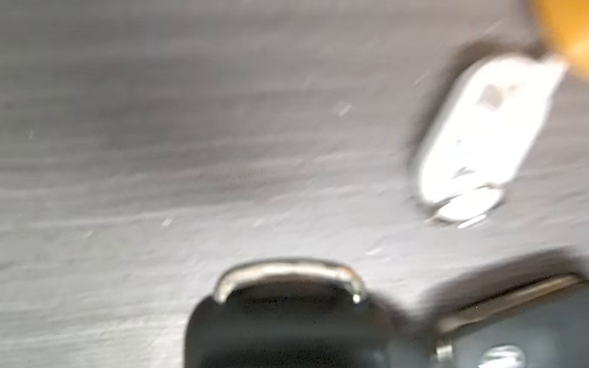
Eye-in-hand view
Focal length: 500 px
pixel (277,154) depth estimate - 6.6 inches.
pixel (519,242) distance from viewpoint - 7.5 inches.
estimated depth of pixel (587,350) - 7.3 inches.
camera range to pixel (429,59) - 6.7 inches.
straight-line distance pixel (507,240) to pixel (429,59) - 2.8 inches.
distance from camera to pixel (403,303) - 7.4 inches.
pixel (304,237) to pixel (277,154) dist - 1.2 inches.
distance pixel (519,242) to pixel (587,350) - 1.6 inches.
